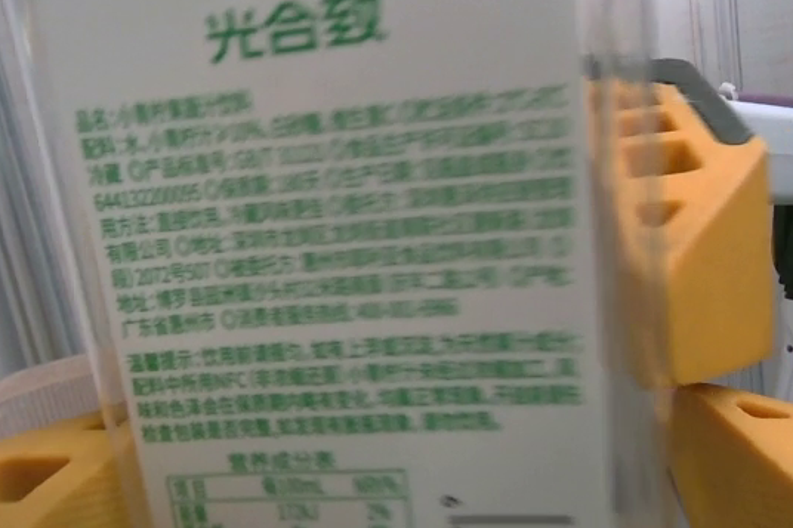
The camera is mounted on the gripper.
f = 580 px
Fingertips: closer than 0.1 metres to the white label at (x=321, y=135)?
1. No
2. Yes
2

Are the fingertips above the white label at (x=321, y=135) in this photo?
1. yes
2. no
2

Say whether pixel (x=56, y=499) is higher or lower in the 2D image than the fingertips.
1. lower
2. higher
1

